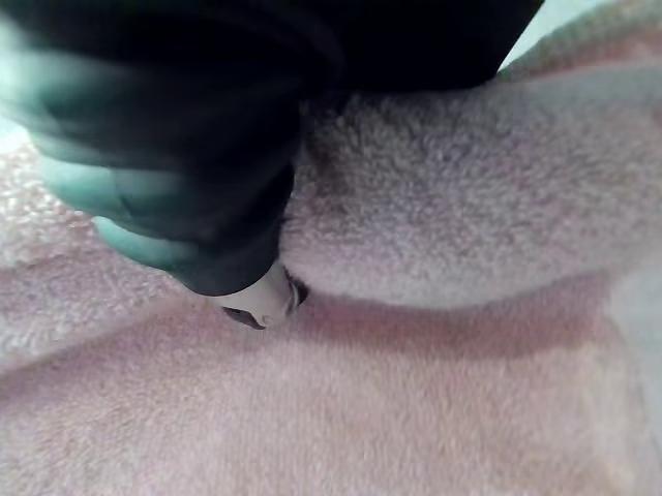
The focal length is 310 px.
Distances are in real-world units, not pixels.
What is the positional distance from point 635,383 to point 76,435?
0.219 m

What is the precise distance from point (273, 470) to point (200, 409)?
37mm

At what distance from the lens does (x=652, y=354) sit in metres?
0.108

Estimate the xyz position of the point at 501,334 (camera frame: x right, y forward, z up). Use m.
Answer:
(0.076, 0.133, -0.032)

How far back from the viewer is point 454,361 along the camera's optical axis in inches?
4.99

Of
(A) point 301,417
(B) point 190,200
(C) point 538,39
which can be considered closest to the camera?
(B) point 190,200

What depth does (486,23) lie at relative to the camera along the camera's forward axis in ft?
0.268

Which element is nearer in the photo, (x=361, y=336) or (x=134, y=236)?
(x=134, y=236)

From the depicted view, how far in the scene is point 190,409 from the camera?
0.365ft

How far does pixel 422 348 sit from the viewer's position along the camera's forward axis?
0.124m

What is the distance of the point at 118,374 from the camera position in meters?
0.116

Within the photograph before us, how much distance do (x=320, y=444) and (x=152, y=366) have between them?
6.6 cm

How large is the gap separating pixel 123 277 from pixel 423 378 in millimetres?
111

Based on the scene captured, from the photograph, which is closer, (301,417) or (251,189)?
(251,189)

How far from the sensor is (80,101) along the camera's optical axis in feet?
0.171

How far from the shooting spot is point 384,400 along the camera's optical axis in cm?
11.8

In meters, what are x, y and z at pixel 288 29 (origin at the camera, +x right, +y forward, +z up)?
(-0.004, 0.041, 0.030)
